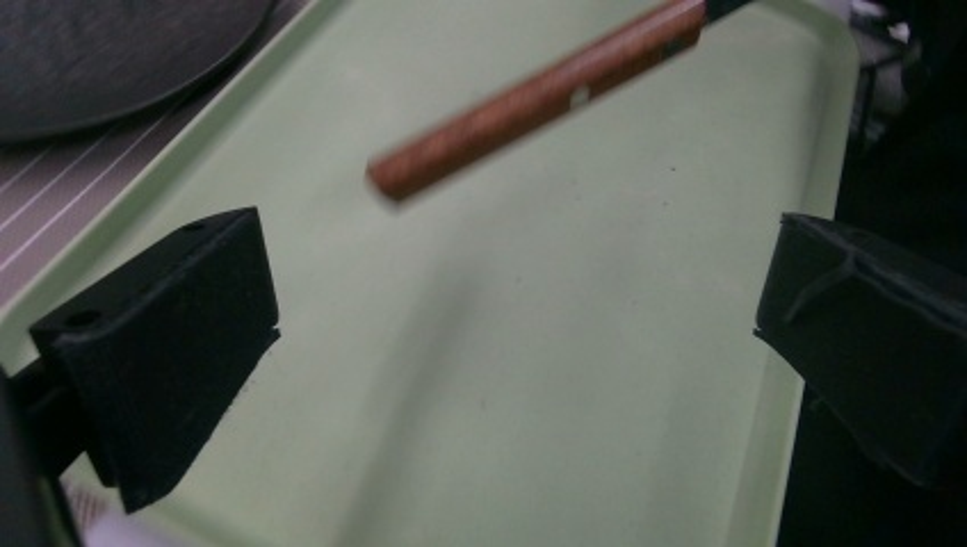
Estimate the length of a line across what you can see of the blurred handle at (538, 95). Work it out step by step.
Real size ≈ 1.4 cm
Edge pixels: (527, 75), (552, 121)
Apparent size = √((552 - 527)² + (121 - 75)²) = 52 px
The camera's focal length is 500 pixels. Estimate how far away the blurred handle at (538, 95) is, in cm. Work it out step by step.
Distance from the camera = focal length × real size / apparent size = 500 × 1.4 / 52 = 13.5 cm
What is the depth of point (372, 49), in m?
0.246
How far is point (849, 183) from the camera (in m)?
0.254
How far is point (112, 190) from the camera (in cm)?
20.0
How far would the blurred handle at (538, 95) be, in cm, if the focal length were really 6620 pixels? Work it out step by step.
Distance from the camera = focal length × real size / apparent size = 6620 × 1.4 / 52 = 178.2 cm
